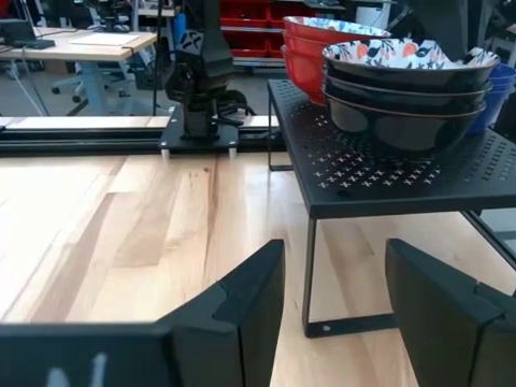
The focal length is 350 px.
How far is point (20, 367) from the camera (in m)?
0.035
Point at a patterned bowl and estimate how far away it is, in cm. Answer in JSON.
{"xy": [371, 70], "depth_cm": 20.7}
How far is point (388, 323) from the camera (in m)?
0.312
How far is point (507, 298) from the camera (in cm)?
6.7
